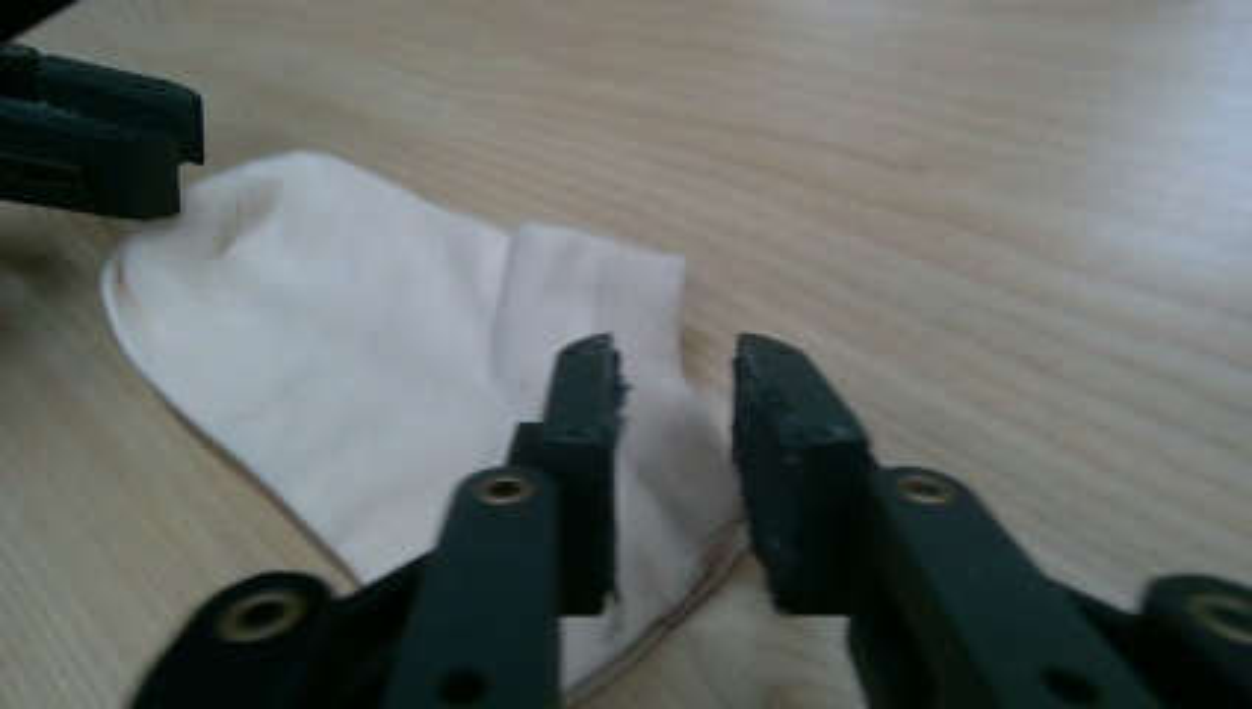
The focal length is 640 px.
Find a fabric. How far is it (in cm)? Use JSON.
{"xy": [346, 323], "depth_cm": 16.3}
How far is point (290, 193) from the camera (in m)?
0.185
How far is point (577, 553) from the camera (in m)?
0.074
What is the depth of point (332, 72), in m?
0.261
